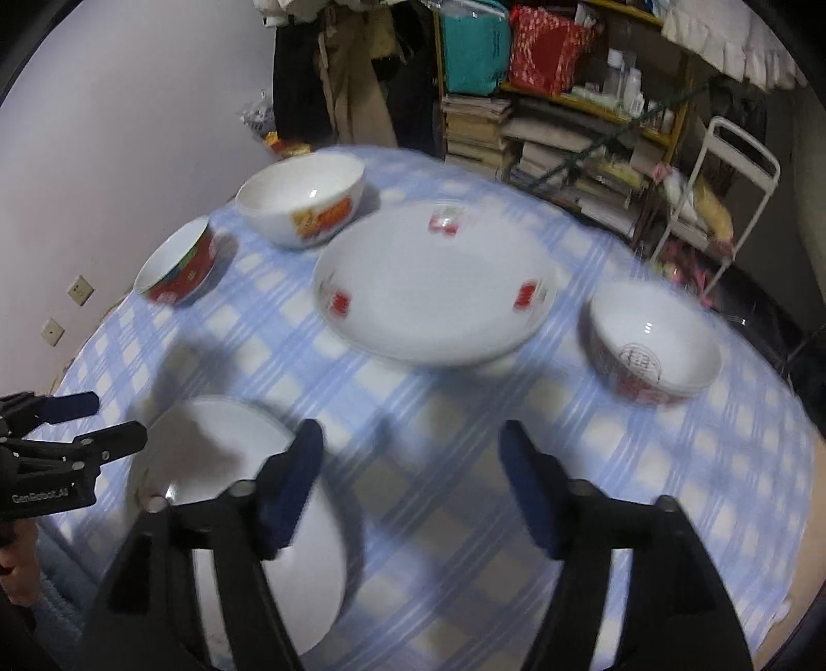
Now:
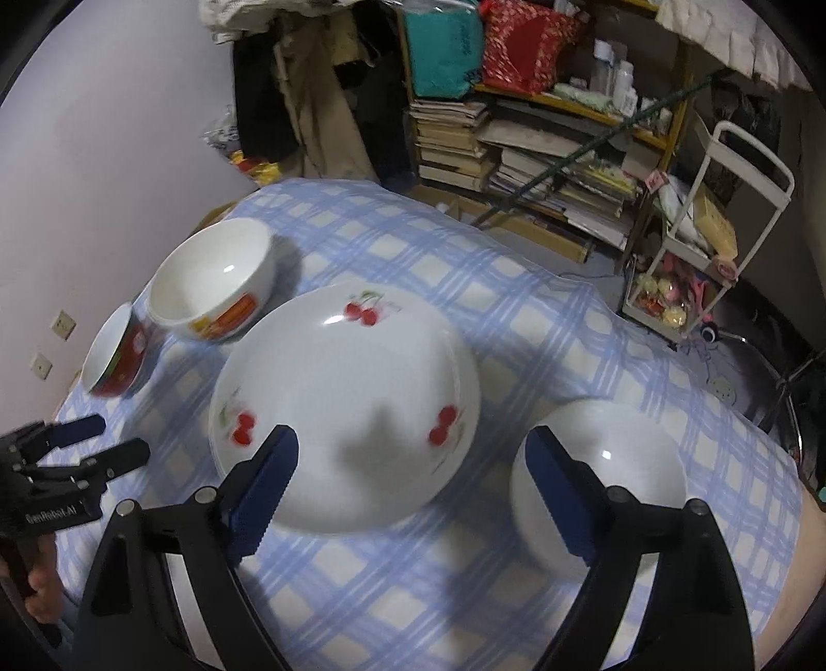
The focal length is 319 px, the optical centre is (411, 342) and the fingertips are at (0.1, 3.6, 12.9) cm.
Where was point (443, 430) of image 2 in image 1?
[526, 299]
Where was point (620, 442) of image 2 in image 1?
[658, 317]
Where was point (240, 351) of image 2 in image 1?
[337, 244]
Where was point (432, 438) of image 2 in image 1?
[517, 306]
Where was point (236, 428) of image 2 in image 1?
[332, 304]
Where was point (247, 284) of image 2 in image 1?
[349, 189]
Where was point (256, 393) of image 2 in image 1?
[352, 275]
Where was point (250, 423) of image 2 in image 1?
[345, 302]
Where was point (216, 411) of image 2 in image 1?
[315, 284]
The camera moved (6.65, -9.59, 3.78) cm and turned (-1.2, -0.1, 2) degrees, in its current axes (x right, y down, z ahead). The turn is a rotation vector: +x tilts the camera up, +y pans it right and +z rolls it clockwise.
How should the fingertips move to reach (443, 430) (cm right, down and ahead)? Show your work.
Same point in image 1: (526, 299)
Lens distortion: small
Without the rotation = (526, 299) rotated by (1.2, 0.1, -2) degrees = (525, 288)
Disparity in y = 288 - 430 = -142 px
Pixels from centre = 288 - 342 = -54 px
Depth = (focal length · move down - pixels from centre · move ahead) / disparity = (319 · (-9.59) - (-54) · 3.78) / (-142) = (-3059.21 - (-204.12)) / (-142) = -2855.09 / (-142) = 20.1 cm
Right of the camera ≈ 2.1 cm
Down from the camera ≈ 5.7 cm
Offset = (right, down, depth) - fingertips = (2.1, 5.7, 20.1) - (0.1, 3.6, 12.9) = (2.0, 2.1, 7.2) cm
If I closed now, would that point be between the fingertips? no
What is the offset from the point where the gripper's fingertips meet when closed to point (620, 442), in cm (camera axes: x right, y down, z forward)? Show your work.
Same point in image 1: (658, 317)
Lens distortion: too large to triangulate
Depth ≈ 16.8 cm
Right of the camera ≈ 13.6 cm
Down from the camera ≈ 6.5 cm
Offset = (right, down, depth) - fingertips = (13.6, 6.5, 16.8) - (0.1, 3.6, 12.9) = (13.5, 2.9, 3.9) cm
If I closed now, would that point be between the fingertips? no
